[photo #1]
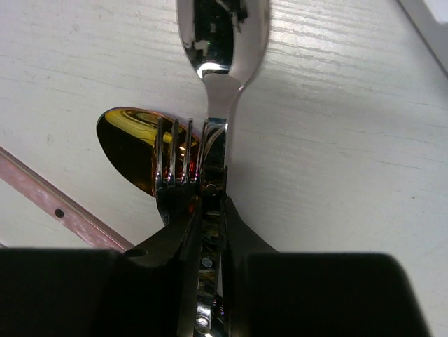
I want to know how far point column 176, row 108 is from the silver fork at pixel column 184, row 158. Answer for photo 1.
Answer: About 2.8 centimetres apart.
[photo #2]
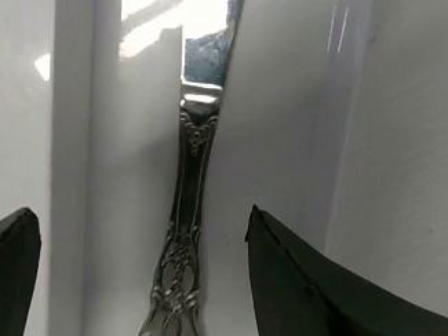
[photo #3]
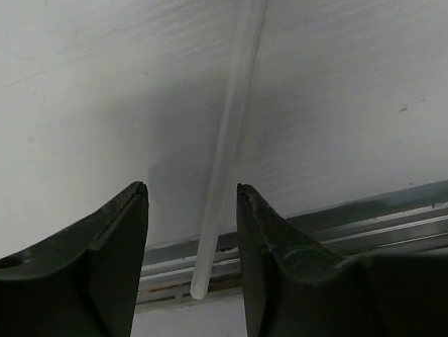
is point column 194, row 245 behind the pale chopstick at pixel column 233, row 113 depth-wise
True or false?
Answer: True
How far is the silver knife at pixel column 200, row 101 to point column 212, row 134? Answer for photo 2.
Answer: Around 1.2 centimetres, point to point.
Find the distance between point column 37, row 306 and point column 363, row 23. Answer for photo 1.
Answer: It's about 14.9 centimetres.
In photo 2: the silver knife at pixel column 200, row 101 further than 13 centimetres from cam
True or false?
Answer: True
